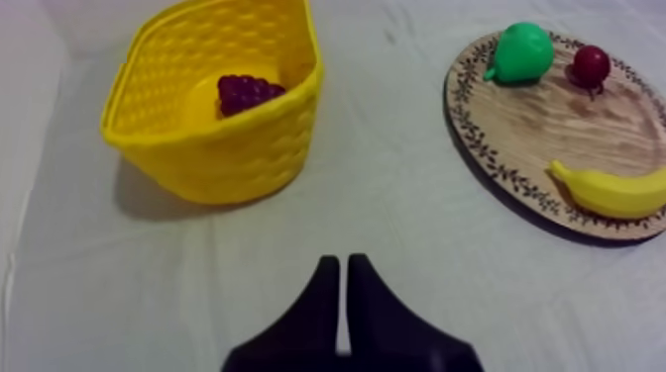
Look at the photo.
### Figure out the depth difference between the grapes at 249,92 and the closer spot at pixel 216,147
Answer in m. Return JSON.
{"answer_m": 0.102}

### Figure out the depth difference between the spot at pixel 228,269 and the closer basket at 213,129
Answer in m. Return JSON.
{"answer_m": 0.065}

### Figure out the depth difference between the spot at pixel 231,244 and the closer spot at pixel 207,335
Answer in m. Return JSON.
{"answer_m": 0.046}

